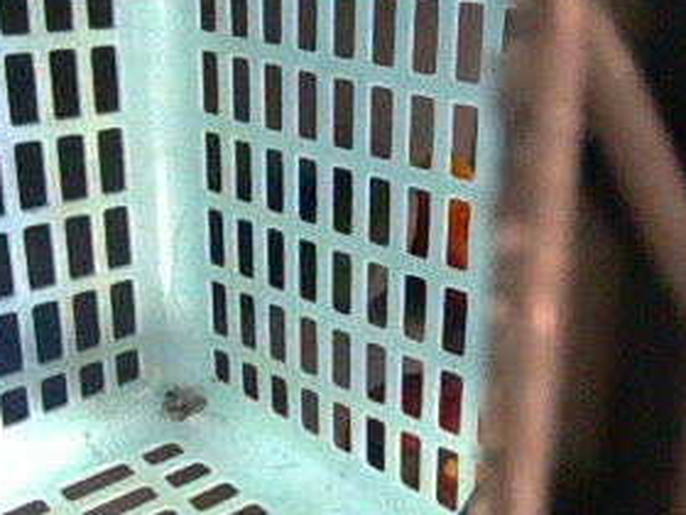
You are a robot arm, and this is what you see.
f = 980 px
1. What is the distance between the camera and the surface at (248,378) in millimeters? A rough figure will do. Digits only.
362
2. Please tell me the depth of the surface at (211,20) as seen from the camera. Measure in millimeters. A rough figure will do. Digits only.
322
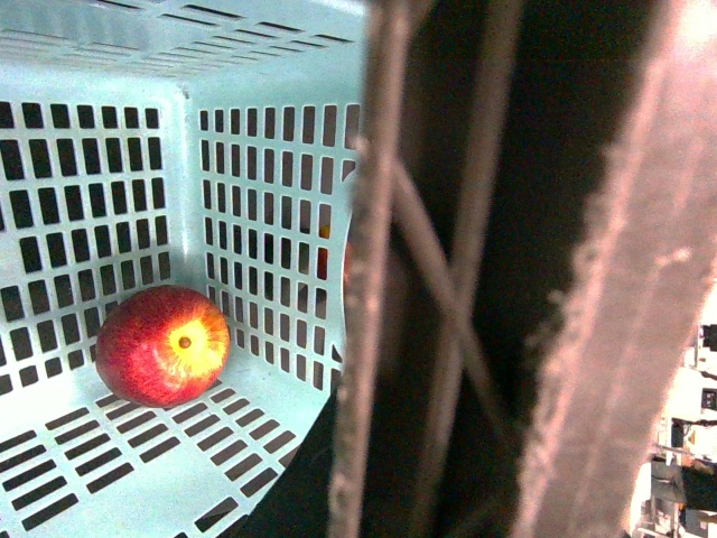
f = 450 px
3. What is the distance between the camera and the surface at (180,198) in millimeters? A rough figure will do. Digits only.
316
4. Please tell me the depth of the surface at (54,450) as seen from the camera. Measure in millimeters. A rough figure will do. Digits only.
266
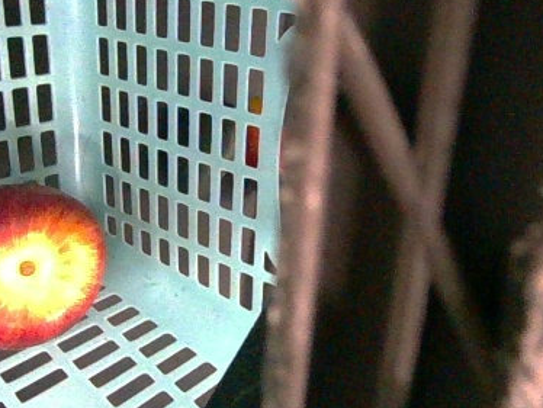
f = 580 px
5. What is the distance between the camera and the surface at (209,174) in millimeters? A rough figure will do. Digits only.
292
6. Please tell me the depth of the surface at (217,198) as seen from the camera. Measure in millimeters. A rough figure will do. Digits only.
293
